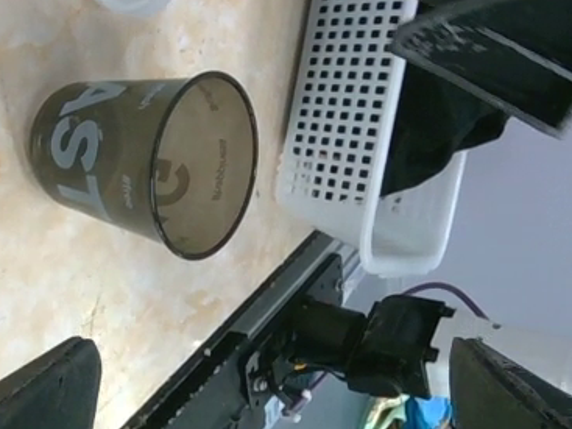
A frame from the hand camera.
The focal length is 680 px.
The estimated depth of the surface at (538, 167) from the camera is 0.806 m.
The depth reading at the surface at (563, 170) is 0.793 m.
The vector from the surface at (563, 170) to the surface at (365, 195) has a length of 0.391 m.
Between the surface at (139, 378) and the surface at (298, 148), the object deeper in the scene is the surface at (298, 148).
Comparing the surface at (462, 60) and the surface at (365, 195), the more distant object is the surface at (365, 195).
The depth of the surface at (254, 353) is 0.590 m.
